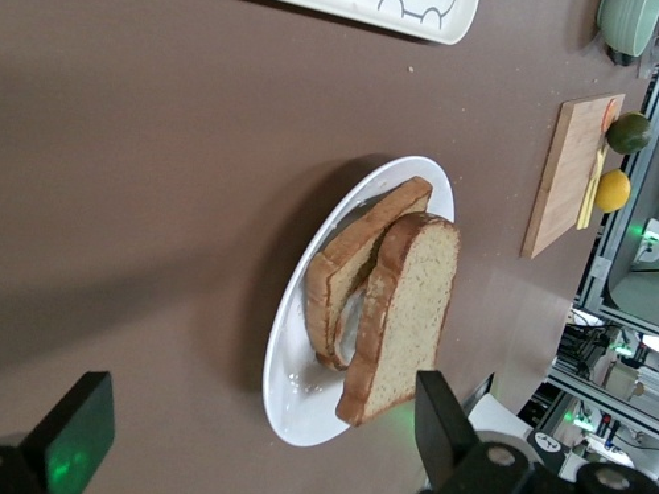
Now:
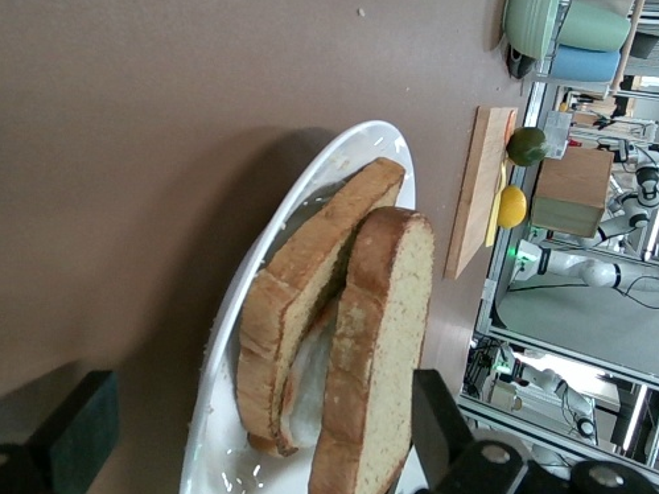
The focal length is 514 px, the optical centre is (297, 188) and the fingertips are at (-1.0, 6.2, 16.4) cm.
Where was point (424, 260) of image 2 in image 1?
[446, 250]
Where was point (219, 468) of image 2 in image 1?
[294, 368]
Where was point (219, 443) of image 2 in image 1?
[295, 355]
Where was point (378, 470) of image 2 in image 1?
[395, 385]
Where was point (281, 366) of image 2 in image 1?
[333, 311]
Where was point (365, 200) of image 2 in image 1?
[396, 208]
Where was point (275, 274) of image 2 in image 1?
[326, 255]
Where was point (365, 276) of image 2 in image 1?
[387, 260]
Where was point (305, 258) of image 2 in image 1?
[347, 247]
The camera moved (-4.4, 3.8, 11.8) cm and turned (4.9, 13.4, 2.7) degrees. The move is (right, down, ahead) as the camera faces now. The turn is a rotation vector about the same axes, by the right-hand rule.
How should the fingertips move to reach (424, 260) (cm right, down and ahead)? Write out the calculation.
Same point in image 1: (446, 250)
Lens distortion: small
Without the rotation = (446, 250) rotated by (-4.9, -13.4, -2.7) degrees = (327, 288)
Shift in x = 327 - 424 = -97 px
Pixels from centre = 327 - 297 = 30 px
Depth = (focal length × move right - pixels from centre × move ahead) / shift = (514 × (-4.4) - 30 × 11.8) / (-97) = (-2261.6 - 354) / (-97) = -2615.6 / (-97) = 27.0 cm
Right of the camera = (x - centre x) × depth / focal length = (424 - 297) × 27.0 / 514 = 6.7 cm
Down from the camera = (y - centre y) × depth / focal length = (260 - 188) × 27.0 / 514 = 3.8 cm
Offset = (right, down, depth) - fingertips = (6.7, 3.8, 27.0) - (-1.0, 6.2, 16.4) = (7.7, -2.4, 10.6) cm
Between the fingers? no
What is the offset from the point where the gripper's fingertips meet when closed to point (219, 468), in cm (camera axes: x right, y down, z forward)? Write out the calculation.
Same point in image 1: (294, 368)
Lens distortion: small
Without the rotation = (294, 368) rotated by (-4.9, -13.4, -2.7) degrees = (179, 428)
Shift in x = 179 - 219 = -40 px
Pixels from centre = 179 - 297 = -118 px
Depth = (focal length × move right - pixels from centre × move ahead) / shift = (514 × (-4.4) - (-118) × 11.8) / (-40) = (-2261.6 - (-1392.4)) / (-40) = -869.2 / (-40) = 21.7 cm
Right of the camera = (x - centre x) × depth / focal length = (219 - 297) × 21.7 / 514 = -3.3 cm
Down from the camera = (y - centre y) × depth / focal length = (468 - 188) × 21.7 / 514 = 11.8 cm
Offset = (right, down, depth) - fingertips = (-3.3, 11.8, 21.7) - (-1.0, 6.2, 16.4) = (-2.3, 5.6, 5.3) cm
Between the fingers? no
